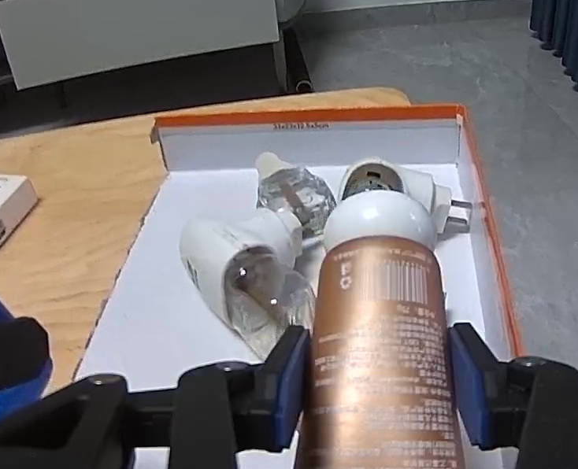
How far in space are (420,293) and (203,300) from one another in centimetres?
20.5

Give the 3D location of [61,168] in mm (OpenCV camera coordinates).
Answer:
(-203, -55, 490)

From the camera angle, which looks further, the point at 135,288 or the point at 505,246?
the point at 505,246

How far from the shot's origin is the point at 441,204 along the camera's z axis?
33.4 cm

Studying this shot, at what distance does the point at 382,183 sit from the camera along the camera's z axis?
12.73 inches

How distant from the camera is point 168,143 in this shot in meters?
0.436

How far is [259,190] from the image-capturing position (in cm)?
37.8

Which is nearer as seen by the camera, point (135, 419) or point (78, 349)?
point (135, 419)

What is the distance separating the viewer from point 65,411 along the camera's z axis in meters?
0.085

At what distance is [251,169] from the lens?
0.437 metres

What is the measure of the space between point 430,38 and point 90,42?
0.934 metres

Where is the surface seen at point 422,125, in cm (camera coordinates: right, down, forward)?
(9.3, -7.6, 39.9)

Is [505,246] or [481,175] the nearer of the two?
[481,175]

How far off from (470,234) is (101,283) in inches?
9.22

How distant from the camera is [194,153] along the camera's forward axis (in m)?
0.436

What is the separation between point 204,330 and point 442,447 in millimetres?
229

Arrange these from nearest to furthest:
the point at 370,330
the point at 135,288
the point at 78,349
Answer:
the point at 370,330
the point at 78,349
the point at 135,288

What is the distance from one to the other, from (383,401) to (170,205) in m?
0.326

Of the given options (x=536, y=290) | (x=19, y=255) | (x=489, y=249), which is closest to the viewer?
(x=489, y=249)

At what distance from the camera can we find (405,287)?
0.441ft

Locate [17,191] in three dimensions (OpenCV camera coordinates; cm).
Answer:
(-21.5, -3.0, 42.7)

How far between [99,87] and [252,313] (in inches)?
55.77

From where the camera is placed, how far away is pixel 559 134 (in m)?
1.125
